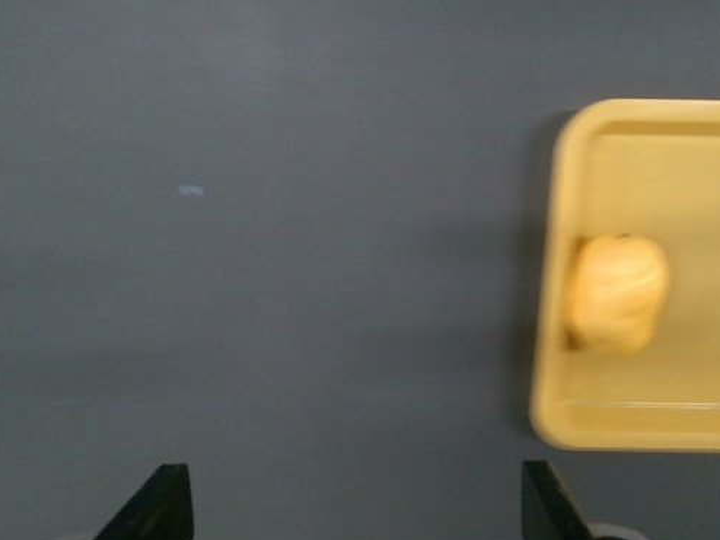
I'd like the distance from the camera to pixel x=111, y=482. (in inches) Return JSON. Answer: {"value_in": 20.1}
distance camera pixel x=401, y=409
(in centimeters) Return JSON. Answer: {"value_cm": 46.8}
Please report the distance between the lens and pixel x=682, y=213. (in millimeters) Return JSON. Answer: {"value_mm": 403}
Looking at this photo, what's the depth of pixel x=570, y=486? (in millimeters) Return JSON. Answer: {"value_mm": 475}
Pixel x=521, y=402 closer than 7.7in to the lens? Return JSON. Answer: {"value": false}
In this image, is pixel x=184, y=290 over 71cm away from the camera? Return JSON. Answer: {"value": false}
